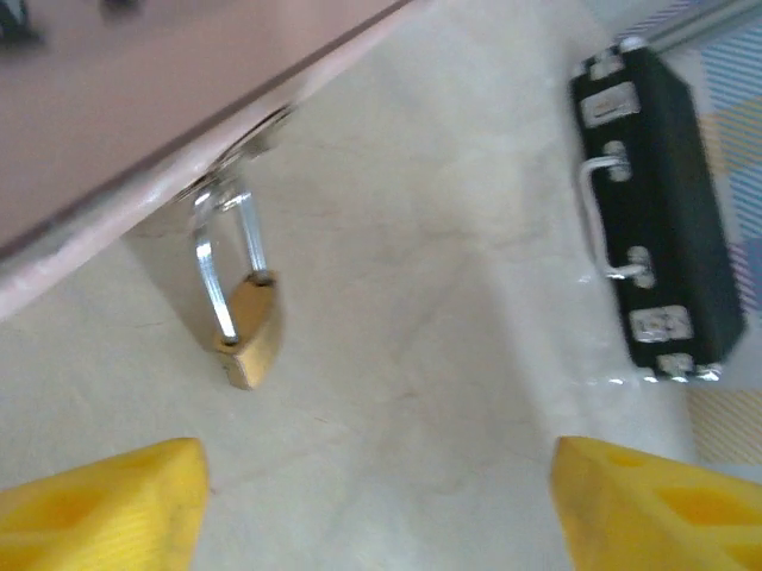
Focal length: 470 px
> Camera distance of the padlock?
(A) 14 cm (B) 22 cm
(A)
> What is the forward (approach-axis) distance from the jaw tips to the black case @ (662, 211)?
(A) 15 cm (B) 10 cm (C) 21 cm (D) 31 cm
(D)
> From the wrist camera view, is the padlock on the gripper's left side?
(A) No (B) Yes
(B)
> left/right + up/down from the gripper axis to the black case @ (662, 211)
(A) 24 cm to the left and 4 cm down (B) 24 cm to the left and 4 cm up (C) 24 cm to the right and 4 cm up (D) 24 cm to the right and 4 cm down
(D)
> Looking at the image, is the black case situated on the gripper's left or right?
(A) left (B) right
(B)
